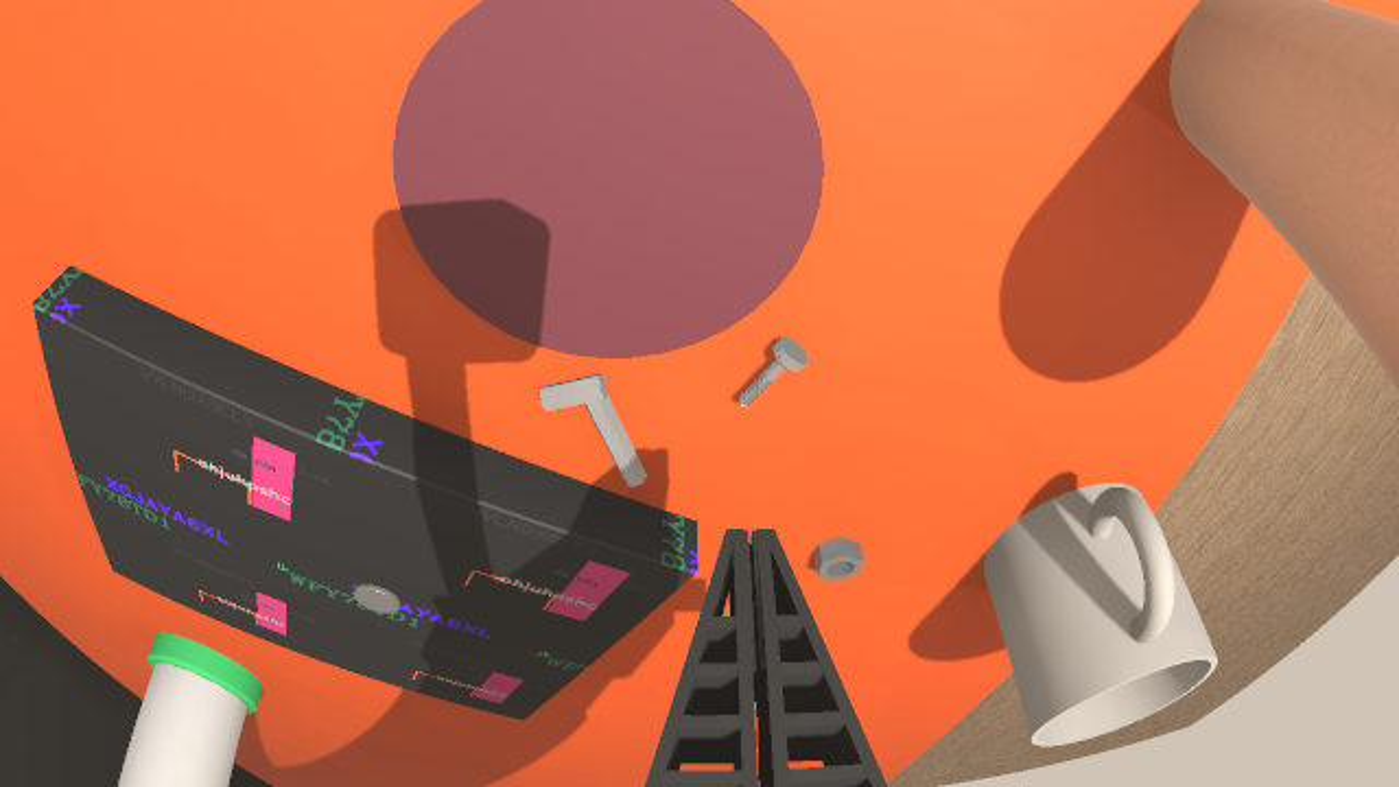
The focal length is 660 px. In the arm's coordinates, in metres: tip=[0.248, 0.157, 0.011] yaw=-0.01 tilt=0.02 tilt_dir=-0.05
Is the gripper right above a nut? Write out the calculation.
Nut: at (833, 554)
Where the gripper would land: (729, 342)
Gap right in the image ~ 0.042 m
Gap up in the image ~ -0.092 m
Image right, in the arm's axes = (cos(yaw), sin(yaw)) = (cos(-0.01), sin(-0.01)) = (1.000, -0.010)
Image up, in the arm's axes = (-sin(yaw), cos(yaw)) = (0.010, 1.000)
Move = gap right * image right + gap up * image up = 0.042 * (1.000, -0.010) + (-0.092) * (0.010, 1.000) = (0.041, -0.092) m
New position = tip + move = (0.248, 0.157) + (0.041, -0.092) = (0.289, 0.065) m
Distance to move = sqrt(0.041**2 + (-0.092)**2) = 0.101 m
Lined up (within 0.02 m)? 0.101 >= 0.02, so no
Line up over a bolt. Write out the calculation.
Bolt: at (785, 359)
Where the gripper would land: (729, 342)
Gap right in the image ~ 0.014 m
Gap up in the image ~ 0.001 m
Image right, in the arm's axes = (cos(yaw), sin(yaw)) = (cos(-0.01), sin(-0.01)) = (1.000, -0.010)
Image up, in the arm's axes = (-sin(yaw), cos(yaw)) = (0.010, 1.000)
Move = gap right * image right + gap up * image up = 0.014 * (1.000, -0.010) + 0.001 * (0.010, 1.000) = (0.014, 0.001) m
New position = tip + move = (0.248, 0.157) + (0.014, 0.001) = (0.262, 0.158) m
Distance to move = sqrt(0.014**2 + 0.001**2) = 0.014 m
Lined up to begin with (within 0.02 m)? 0.014 < 0.02, so yes
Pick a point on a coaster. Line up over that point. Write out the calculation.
Coaster: at (608, 169)
Where the gripper would land: (729, 342)
Gap right in the image ~ -0.027 m
Gap up in the image ~ 0.050 m
Image right, in the arm's axes = (cos(yaw), sin(yaw)) = (cos(-0.01), sin(-0.01)) = (1.000, -0.010)
Image up, in the arm's axes = (-sin(yaw), cos(yaw)) = (0.010, 1.000)
Move = gap right * image right + gap up * image up = -0.027 * (1.000, -0.010) + 0.050 * (0.010, 1.000) = (-0.026, 0.050) m
New position = tip + move = (0.248, 0.157) + (-0.026, 0.050) = (0.222, 0.207) m
Distance to move = sqrt((-0.026)**2 + 0.050**2) = 0.056 m
Lined up to begin with (within 0.02 m)? 0.056 >= 0.02, so no
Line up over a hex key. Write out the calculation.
Hex key: at (604, 418)
Where the gripper would land: (729, 342)
Gap right in the image ~ -0.034 m
Gap up in the image ~ -0.021 m
Image right, in the arm's axes = (cos(yaw), sin(yaw)) = (cos(-0.01), sin(-0.01)) = (1.000, -0.010)
Image up, in the arm's axes = (-sin(yaw), cos(yaw)) = (0.010, 1.000)
Move = gap right * image right + gap up * image up = -0.034 * (1.000, -0.010) + (-0.021) * (0.010, 1.000) = (-0.034, -0.021) m
New position = tip + move = (0.248, 0.157) + (-0.034, -0.021) = (0.214, 0.136) m
Distance to move = sqrt((-0.034)**2 + (-0.021)**2) = 0.040 m
Lined up to begin with (within 0.02 m)? 0.040 >= 0.02, so no
